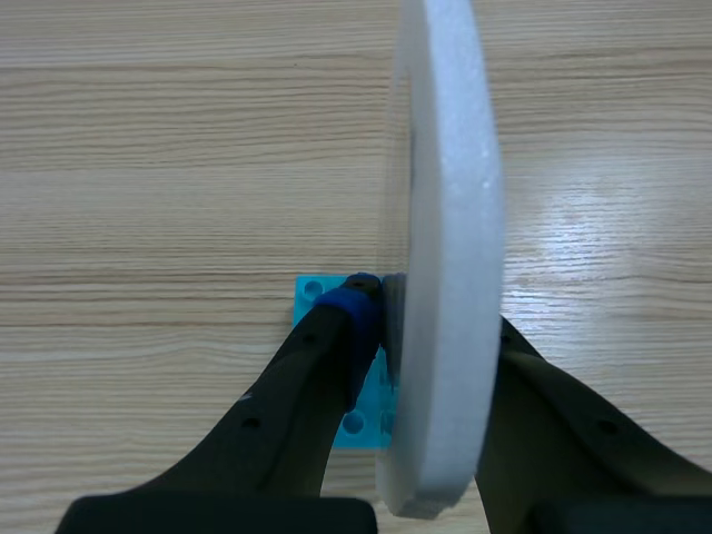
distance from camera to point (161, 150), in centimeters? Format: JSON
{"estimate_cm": 23.8}

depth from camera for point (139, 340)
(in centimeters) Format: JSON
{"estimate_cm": 19.5}

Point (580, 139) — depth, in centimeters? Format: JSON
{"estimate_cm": 22.4}

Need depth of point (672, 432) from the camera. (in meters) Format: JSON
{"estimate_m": 0.167}

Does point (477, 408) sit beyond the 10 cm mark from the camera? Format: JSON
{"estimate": false}

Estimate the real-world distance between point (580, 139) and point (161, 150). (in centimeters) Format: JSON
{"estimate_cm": 22.2}

